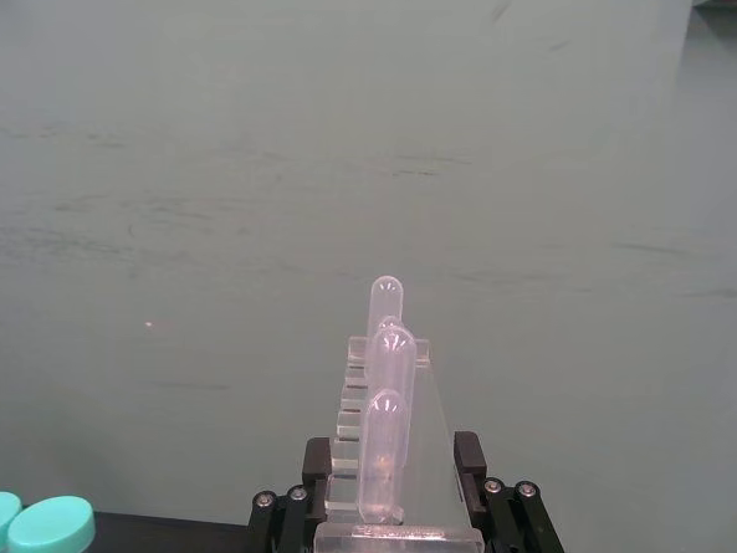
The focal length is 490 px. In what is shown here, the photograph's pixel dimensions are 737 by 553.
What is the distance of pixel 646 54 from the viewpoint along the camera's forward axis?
0.544 m

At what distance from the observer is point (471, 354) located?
0.644 metres

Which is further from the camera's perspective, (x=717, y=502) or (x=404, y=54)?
(x=717, y=502)

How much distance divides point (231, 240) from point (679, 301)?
1.863 ft

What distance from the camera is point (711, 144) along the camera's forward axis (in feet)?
1.845

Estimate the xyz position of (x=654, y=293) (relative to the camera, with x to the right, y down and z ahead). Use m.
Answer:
(0.357, 0.022, 0.604)

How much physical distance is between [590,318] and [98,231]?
63.9cm

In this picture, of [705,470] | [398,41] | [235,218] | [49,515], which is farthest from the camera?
[705,470]

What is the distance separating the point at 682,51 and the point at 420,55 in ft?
0.956

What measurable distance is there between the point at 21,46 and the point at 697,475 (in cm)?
103.6

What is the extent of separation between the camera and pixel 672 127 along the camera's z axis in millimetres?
560

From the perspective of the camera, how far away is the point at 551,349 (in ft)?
2.078

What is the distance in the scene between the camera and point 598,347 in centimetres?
62.8

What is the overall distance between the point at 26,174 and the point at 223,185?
25.1cm

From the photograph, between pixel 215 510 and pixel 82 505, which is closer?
pixel 82 505

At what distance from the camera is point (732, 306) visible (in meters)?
0.608

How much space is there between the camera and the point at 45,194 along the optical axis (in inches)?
24.39

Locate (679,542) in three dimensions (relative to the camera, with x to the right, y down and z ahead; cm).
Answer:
(46.5, 39.8, 71.4)

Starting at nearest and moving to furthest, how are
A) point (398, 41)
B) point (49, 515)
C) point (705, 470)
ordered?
point (49, 515) → point (398, 41) → point (705, 470)

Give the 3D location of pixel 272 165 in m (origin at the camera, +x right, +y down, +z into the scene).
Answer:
(-0.115, -0.133, 0.593)

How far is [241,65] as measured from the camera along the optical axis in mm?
565

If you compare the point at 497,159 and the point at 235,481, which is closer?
the point at 497,159

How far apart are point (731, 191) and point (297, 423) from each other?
62.6cm
